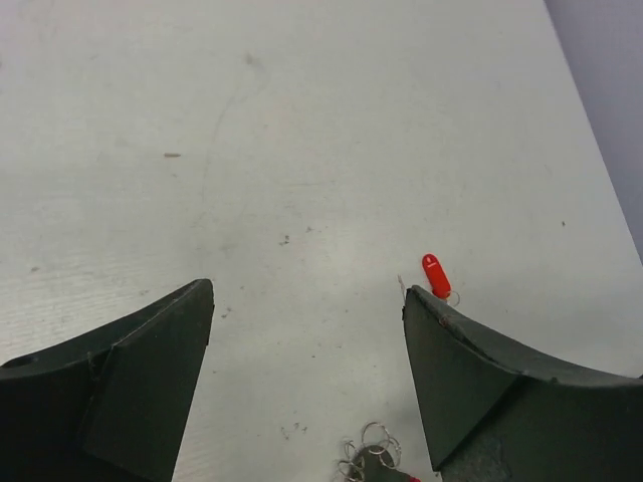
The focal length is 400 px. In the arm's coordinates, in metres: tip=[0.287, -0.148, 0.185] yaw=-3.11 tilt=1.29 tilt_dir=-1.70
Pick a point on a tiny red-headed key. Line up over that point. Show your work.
Tiny red-headed key: at (436, 275)
Going straight down, the gripper lands at: (207, 339)
Error right in the picture ≈ 0.224 m
Error up in the picture ≈ 0.079 m
Picture right, in the arm's axes = (cos(yaw), sin(yaw)) = (cos(-3.11), sin(-3.11)) = (-1.000, -0.032)
Picture up, in the arm's axes = (-sin(yaw), cos(yaw)) = (0.032, -1.000)
Move = error right · picture right + error up · picture up = 0.224 · (-1.000, -0.032) + 0.079 · (0.032, -1.000) = (-0.221, -0.086) m
Goal = tip + move = (0.287, -0.148) + (-0.221, -0.086) = (0.066, -0.234) m
Distance to move = √((-0.221)² + (-0.086)²) = 0.237 m
Lined up before moving (within 0.02 m)? 0.237 ≥ 0.02, so no
